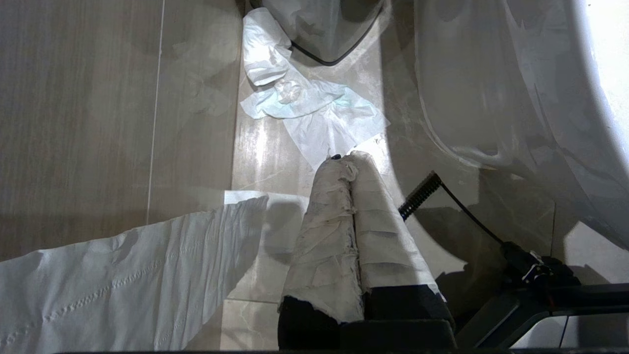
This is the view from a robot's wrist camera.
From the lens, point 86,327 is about 126 millimeters away.
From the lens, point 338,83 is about 612 millimeters away.
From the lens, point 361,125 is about 608 millimeters away.
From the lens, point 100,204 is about 275 millimeters away.
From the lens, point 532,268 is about 438 millimeters away.
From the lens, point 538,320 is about 358 millimeters away.
